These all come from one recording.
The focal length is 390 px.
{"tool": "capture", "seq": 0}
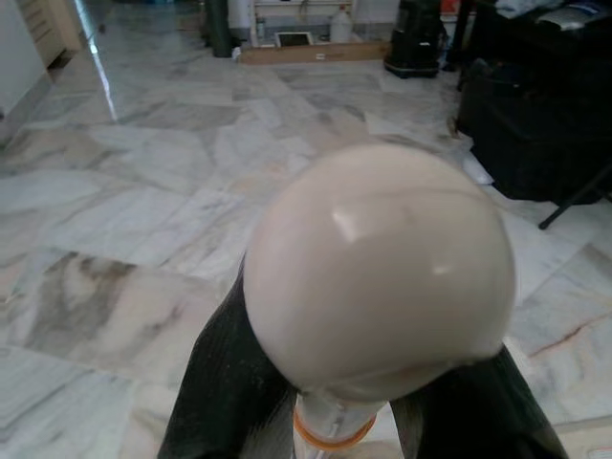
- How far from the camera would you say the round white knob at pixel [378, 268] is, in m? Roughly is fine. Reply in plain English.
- That's 0.06 metres.
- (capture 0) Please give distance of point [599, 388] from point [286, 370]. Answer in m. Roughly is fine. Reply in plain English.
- They're about 1.04 metres apart.
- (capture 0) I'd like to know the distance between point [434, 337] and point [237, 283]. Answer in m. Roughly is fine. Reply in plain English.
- It's about 0.04 metres.
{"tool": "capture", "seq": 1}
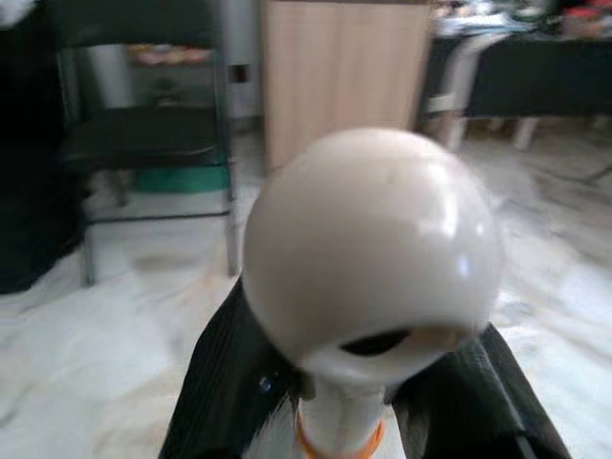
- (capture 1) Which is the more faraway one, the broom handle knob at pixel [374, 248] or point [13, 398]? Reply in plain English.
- The more distant is point [13, 398].
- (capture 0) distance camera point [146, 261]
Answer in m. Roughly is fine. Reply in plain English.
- Close to 1.07 metres.
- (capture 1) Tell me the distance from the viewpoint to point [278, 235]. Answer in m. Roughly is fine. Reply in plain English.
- 0.06 metres or so.
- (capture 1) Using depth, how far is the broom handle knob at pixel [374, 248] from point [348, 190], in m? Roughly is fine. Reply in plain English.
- Straight line: 0.01 metres.
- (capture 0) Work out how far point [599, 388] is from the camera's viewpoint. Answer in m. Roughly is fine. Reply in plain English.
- 0.83 metres.
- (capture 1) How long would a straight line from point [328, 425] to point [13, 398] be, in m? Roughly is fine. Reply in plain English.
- About 1.05 metres apart.
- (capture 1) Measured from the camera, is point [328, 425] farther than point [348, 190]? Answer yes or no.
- yes
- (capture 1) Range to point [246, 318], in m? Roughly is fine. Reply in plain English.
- 0.07 metres from the camera.
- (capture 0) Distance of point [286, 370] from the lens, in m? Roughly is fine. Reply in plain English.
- Its depth is about 0.07 metres.
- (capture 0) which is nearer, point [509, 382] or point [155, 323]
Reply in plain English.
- Point [509, 382] is closer to the camera.
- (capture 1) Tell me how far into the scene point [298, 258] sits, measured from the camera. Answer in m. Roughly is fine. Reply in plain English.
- Roughly 0.06 metres from the viewpoint.
